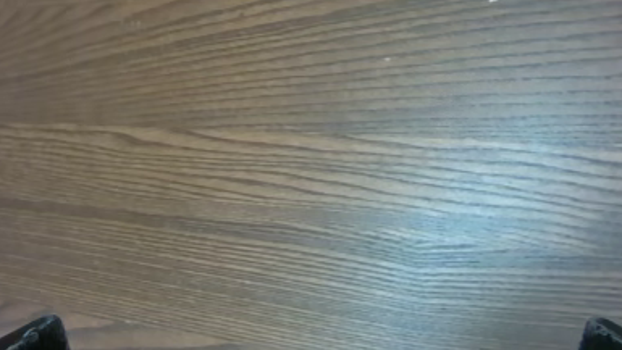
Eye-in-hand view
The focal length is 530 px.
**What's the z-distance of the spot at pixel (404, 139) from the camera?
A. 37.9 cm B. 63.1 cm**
A

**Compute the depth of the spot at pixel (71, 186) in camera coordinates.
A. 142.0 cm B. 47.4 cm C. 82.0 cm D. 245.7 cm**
B

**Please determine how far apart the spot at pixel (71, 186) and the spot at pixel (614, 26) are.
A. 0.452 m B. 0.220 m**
A

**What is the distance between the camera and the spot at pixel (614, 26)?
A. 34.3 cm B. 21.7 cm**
A

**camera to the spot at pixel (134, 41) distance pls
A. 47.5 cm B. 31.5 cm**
A

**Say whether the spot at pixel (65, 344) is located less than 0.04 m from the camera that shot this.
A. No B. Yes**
A

